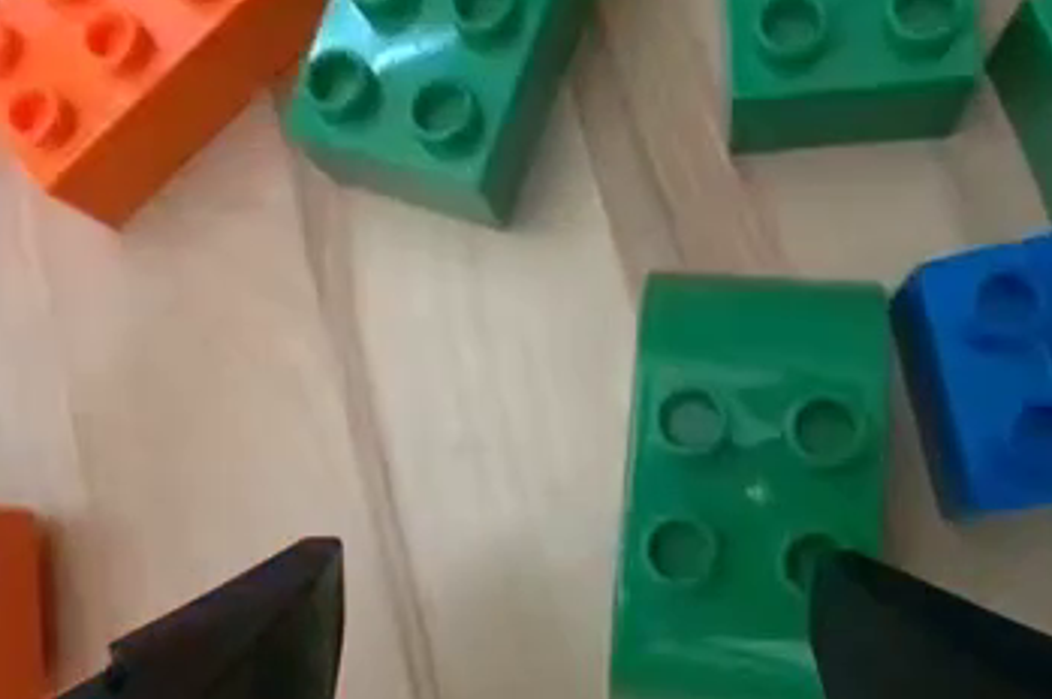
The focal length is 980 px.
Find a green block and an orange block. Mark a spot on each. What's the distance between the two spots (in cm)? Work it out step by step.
Green block: pixel (755, 474), depth: about 12.2 cm
Orange block: pixel (152, 19), depth: about 14.8 cm
Gap across the image: about 10.9 cm
Depth gap = 14.8 - 12.2 = 2.6 cm
Straight-line distance = sqrt(gap across the image^2 + depth gap^2) = sqrt(10.9^2 + 2.6^2) = 11.2 cm
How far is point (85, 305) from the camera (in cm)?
16.6
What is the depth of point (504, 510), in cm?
14.8
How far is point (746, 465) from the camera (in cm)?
12.3
